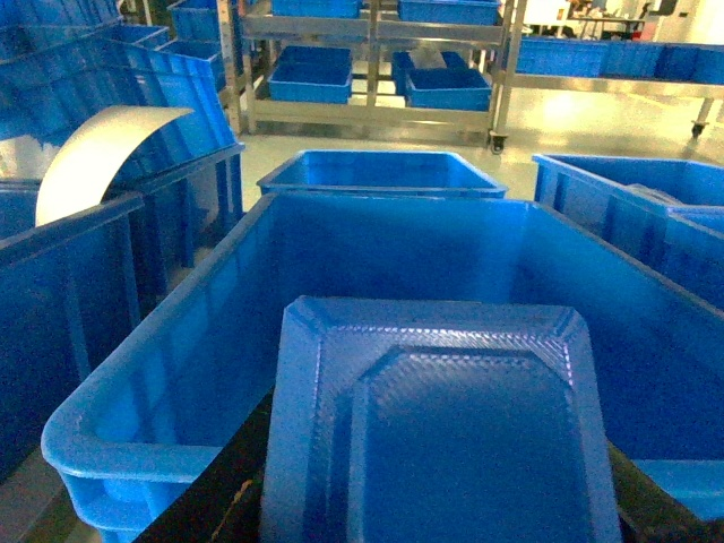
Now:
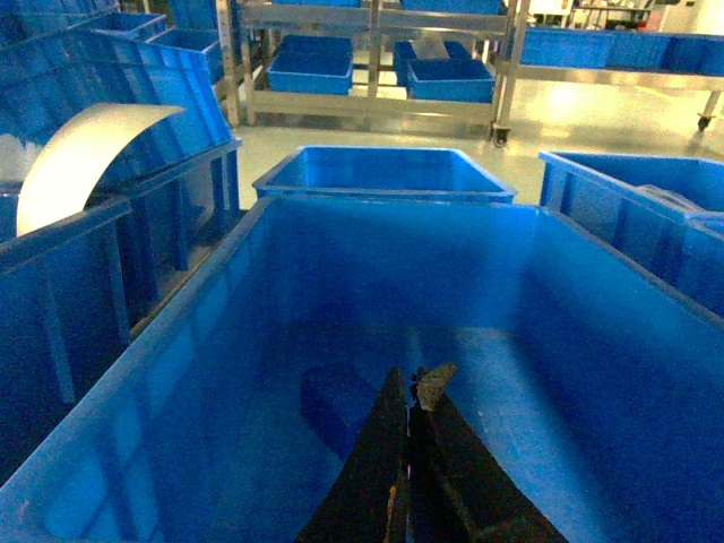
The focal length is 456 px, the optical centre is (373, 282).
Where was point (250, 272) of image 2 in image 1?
[257, 259]
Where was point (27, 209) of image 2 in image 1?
[46, 203]
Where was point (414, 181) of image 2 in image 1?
[412, 183]
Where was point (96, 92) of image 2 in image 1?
[111, 96]
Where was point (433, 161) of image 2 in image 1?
[430, 163]
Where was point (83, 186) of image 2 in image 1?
[99, 181]
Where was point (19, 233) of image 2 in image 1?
[38, 224]
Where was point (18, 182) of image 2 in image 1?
[37, 180]
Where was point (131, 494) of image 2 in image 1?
[158, 435]
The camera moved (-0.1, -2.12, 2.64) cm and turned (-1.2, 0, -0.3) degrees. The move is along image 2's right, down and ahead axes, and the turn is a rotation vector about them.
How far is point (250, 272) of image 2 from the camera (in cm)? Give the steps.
Match in image 1: (257, 259)
Lens distortion: small
With the camera's turn undone = (257, 259) rotated by (1.2, 0, 0.3) degrees = (257, 249)
Parallax in y = 249 - 272 = -23 px
Pixels from centre = 249 - 282 = -33 px
Depth = (focal length × move down - pixels from centre × move ahead) / parallax = (456 × (-2.12) - (-33) × 2.64) / (-23) = (-966.72 - (-87.12)) / (-23) = -879.6 / (-23) = 38.2 cm
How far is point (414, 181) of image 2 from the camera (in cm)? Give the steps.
Match in image 1: (412, 183)
Lens distortion: small
With the camera's turn undone = (412, 183) rotated by (1.2, 0, 0.3) degrees = (413, 173)
Parallax in y = 173 - 181 = -8 px, too small to triangulate
Depth ≈ 92.9 cm
